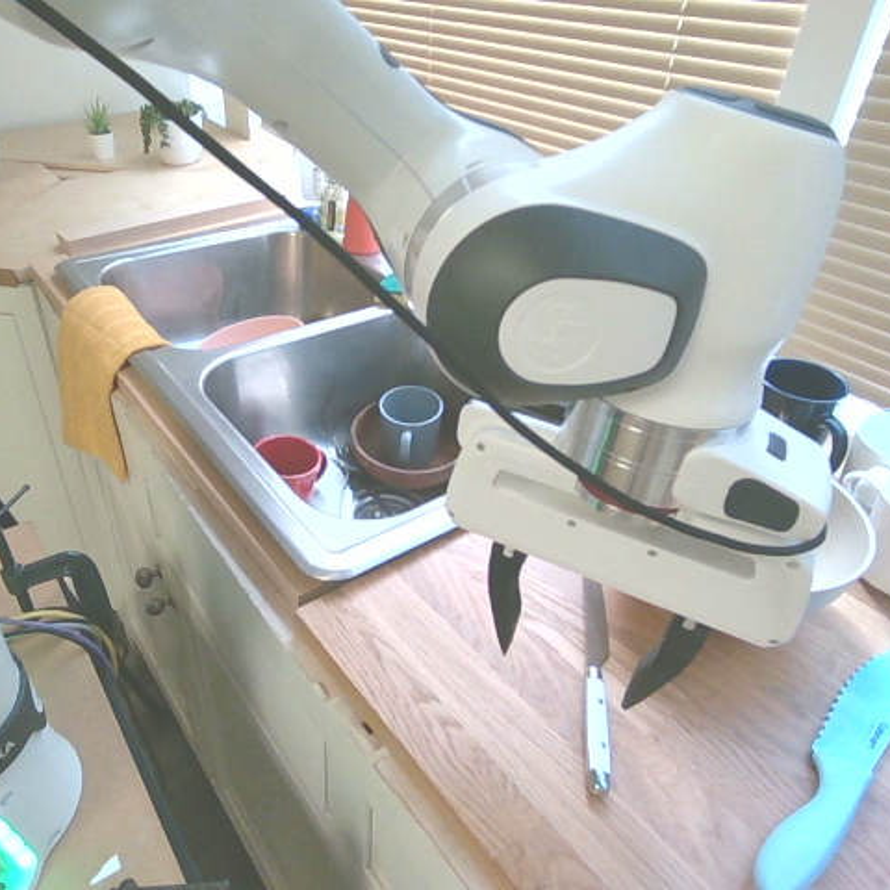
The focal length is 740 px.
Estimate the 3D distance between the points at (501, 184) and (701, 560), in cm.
22.3
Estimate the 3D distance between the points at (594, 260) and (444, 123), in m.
0.14
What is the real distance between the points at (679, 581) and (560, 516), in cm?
6.9
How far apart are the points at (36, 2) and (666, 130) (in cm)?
22.6
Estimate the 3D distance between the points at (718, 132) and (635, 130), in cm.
3.1
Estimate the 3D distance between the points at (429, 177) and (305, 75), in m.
0.07
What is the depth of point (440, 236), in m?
0.30
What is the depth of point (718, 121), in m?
0.28
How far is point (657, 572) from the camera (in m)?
0.40
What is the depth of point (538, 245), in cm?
27.3
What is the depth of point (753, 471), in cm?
33.9
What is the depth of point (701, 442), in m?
0.34
